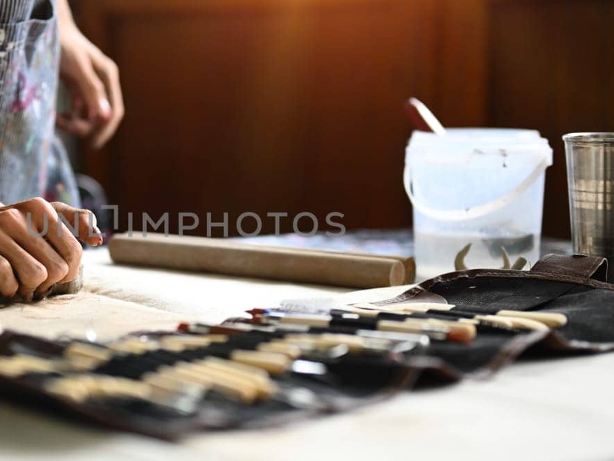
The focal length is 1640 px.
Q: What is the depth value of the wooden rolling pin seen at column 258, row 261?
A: That's 178 cm.
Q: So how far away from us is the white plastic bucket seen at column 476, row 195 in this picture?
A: 177 cm.
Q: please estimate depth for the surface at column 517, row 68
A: It's about 261 cm away.
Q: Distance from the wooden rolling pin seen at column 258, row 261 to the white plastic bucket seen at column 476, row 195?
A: About 25 cm apart.
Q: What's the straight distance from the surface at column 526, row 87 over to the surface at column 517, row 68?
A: Looks like 4 cm.
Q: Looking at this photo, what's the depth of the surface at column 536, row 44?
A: The camera is 258 cm from the surface at column 536, row 44.
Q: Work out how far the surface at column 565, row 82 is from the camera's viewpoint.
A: About 253 cm from the camera.
